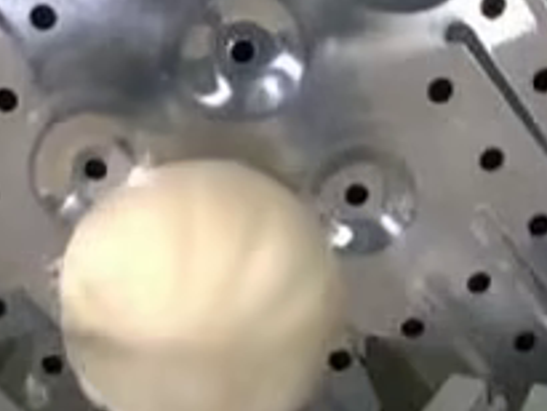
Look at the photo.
the point at (414, 257) camera range: 25.3 centimetres
distance between the point at (153, 289) and the point at (414, 257): 7.6 centimetres
distant one of the point at (516, 201), the point at (190, 185): The point at (516, 201)
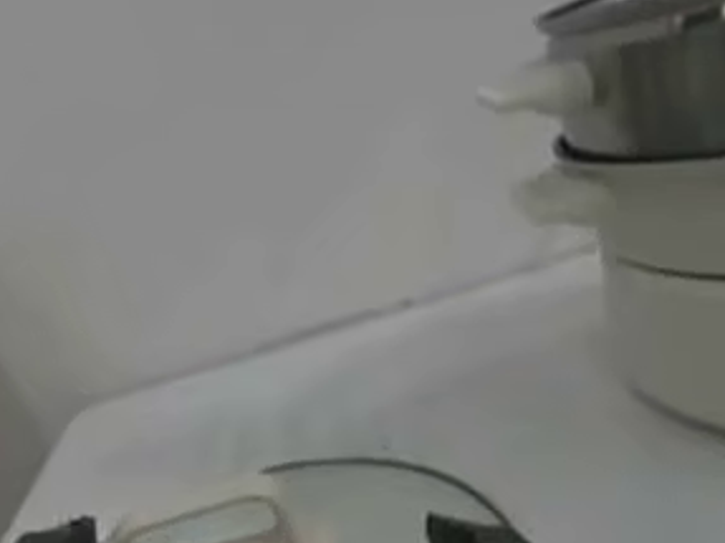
the point at (344, 286) camera range: 78.3 centimetres
distance between the point at (516, 251) and the point at (145, 304): 34.6 centimetres
